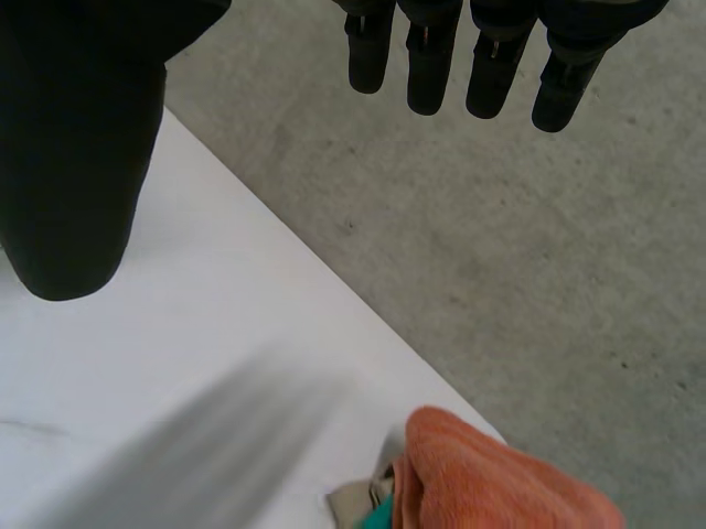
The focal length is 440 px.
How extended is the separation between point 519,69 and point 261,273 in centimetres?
44.9

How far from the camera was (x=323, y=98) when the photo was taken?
68.3 cm

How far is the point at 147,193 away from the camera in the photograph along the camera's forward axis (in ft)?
1.870

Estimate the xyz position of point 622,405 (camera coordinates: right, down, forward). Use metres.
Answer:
(0.396, 0.209, 0.623)

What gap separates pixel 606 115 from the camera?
56.6 cm

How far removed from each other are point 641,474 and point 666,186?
0.417 meters

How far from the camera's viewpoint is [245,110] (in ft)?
2.393

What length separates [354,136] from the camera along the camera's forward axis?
26.72 inches

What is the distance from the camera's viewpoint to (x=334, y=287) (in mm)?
689

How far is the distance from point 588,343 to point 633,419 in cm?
12.8

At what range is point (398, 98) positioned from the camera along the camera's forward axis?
0.647 m

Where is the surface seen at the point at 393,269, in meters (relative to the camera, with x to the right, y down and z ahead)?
(0.071, 0.014, 0.697)

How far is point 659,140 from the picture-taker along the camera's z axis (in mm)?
552

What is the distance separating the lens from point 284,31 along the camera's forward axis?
0.684m

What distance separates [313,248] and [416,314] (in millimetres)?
202

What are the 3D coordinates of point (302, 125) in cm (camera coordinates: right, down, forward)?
(-7.5, -22.0, 70.2)

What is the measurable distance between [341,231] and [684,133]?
481mm

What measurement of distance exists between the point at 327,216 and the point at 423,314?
22.2 cm
